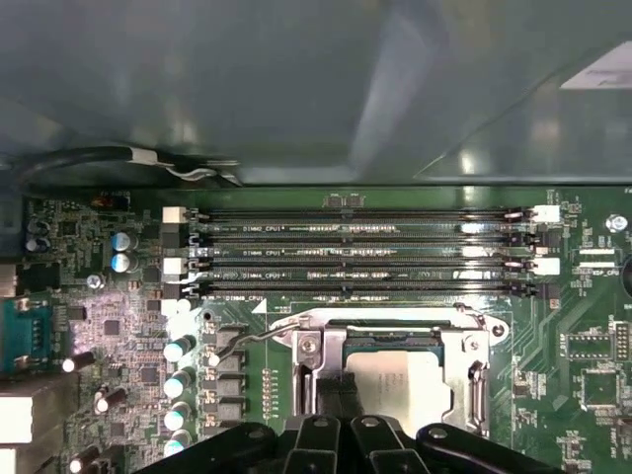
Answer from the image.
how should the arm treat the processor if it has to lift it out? By the edges, gently, straight up
Which is nearer to the camera, would you say: the case wall near <296, 79> or the surface at <298, 307>? case wall near <296, 79>
I need to know: is the chip near <397, 385> nearer the camera than the surface at <417, 87> is? (Y/N) N.
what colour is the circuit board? The board is green.
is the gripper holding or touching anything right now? It's over the processor socket, but I can't make out clearly whether it's holding or touching anything.
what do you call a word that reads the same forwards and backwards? A palindrome
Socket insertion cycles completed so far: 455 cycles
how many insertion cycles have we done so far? We've done 455 cycles so far.
